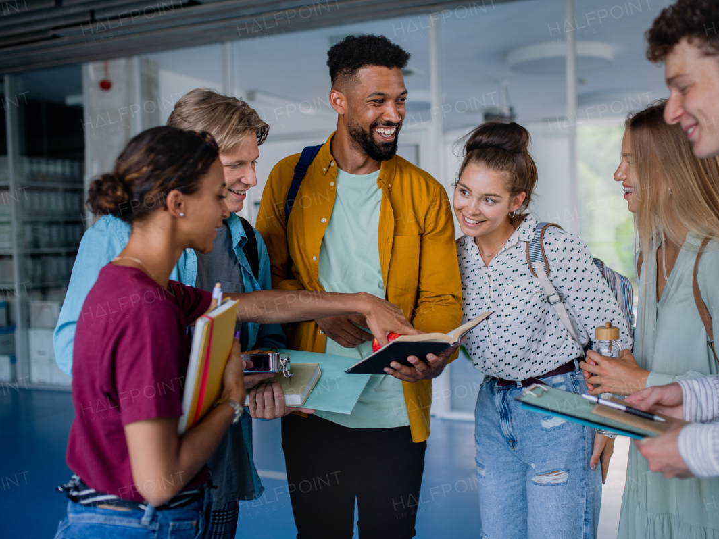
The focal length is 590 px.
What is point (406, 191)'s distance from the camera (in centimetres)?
207

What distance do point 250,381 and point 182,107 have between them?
0.79 metres

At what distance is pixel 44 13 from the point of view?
18.6ft

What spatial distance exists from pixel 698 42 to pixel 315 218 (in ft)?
4.21

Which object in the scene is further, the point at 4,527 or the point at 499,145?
the point at 4,527

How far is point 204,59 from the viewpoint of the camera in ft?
21.1

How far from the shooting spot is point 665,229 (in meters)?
1.61

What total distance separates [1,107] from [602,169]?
6.92 m

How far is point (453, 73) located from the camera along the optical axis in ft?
25.4

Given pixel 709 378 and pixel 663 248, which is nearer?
pixel 709 378

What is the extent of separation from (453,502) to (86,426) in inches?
108

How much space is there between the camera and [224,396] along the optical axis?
129cm

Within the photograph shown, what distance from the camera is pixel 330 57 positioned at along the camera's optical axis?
7.05ft

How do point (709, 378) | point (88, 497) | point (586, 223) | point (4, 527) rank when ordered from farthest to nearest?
1. point (586, 223)
2. point (4, 527)
3. point (709, 378)
4. point (88, 497)

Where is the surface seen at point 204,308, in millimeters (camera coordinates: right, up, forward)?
(-381, -96, 1474)

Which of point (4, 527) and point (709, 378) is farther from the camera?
point (4, 527)

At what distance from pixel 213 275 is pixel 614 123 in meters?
9.00

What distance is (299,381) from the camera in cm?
165

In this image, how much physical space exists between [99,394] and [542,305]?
1.34m

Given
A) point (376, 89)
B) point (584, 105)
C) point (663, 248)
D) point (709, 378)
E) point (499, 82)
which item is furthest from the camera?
point (584, 105)

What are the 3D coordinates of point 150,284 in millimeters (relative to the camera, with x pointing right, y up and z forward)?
(-391, -28, 1126)

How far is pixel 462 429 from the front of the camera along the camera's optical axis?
4898 mm

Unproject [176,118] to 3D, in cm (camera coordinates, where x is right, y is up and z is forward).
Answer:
(-51, 42, 168)
